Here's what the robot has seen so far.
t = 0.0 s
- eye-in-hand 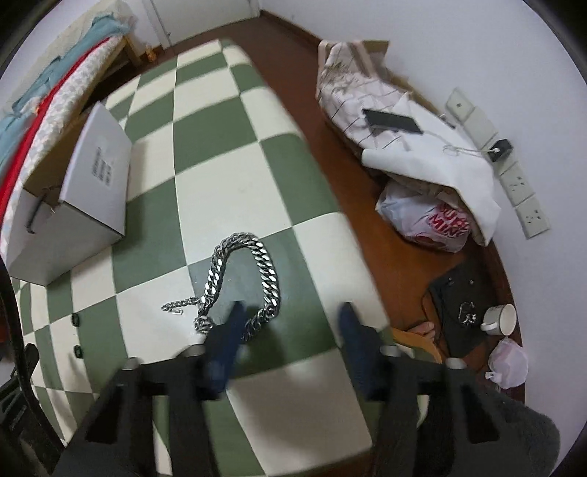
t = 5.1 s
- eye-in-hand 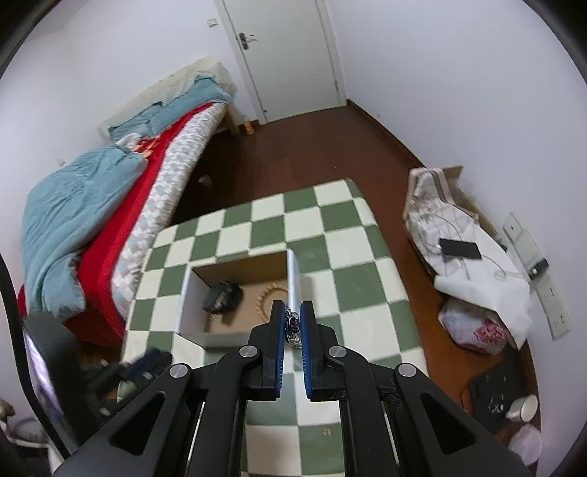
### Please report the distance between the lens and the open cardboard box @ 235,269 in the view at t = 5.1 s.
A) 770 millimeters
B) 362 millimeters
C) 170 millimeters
B)

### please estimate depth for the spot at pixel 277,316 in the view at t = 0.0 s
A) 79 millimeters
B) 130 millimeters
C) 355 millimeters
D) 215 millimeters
B)

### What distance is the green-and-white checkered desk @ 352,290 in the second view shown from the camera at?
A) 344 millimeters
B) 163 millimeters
A)

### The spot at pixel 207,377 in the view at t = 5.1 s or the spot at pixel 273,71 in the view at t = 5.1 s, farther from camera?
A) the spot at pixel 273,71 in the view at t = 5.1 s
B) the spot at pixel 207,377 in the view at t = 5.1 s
A)

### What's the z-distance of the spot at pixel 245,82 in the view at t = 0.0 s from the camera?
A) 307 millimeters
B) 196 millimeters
B)

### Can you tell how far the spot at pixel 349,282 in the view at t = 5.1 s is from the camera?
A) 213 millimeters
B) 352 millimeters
B)

